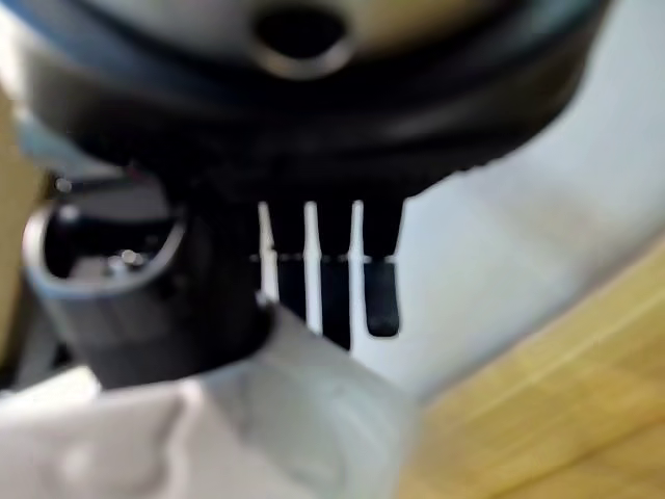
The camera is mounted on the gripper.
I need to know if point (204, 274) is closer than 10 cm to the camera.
Yes

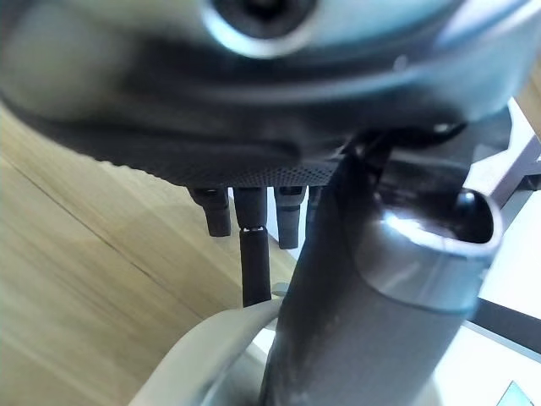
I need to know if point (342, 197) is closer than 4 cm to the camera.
No

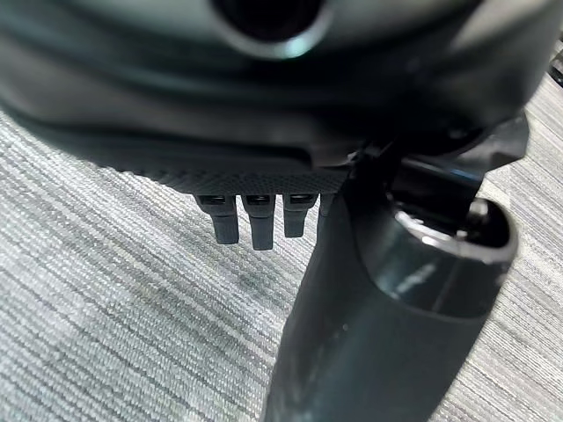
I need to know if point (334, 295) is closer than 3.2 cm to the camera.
No

